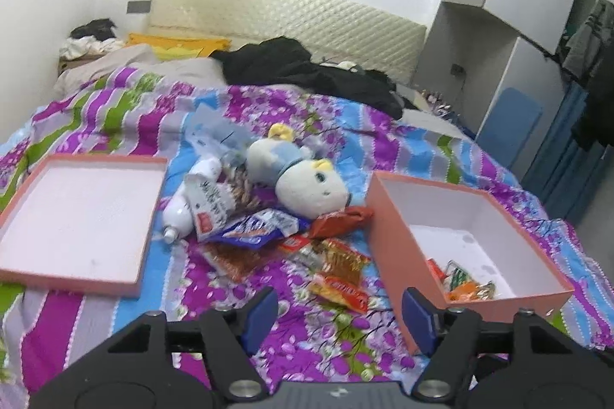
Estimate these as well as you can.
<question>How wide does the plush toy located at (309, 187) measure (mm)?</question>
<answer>Approximately 101 mm.</answer>
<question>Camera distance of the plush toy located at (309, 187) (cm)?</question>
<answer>The plush toy located at (309, 187) sits about 56 cm away.</answer>
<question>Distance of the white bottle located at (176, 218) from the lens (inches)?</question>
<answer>Roughly 18 in.</answer>
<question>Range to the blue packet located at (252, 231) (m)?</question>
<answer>0.49 m.</answer>
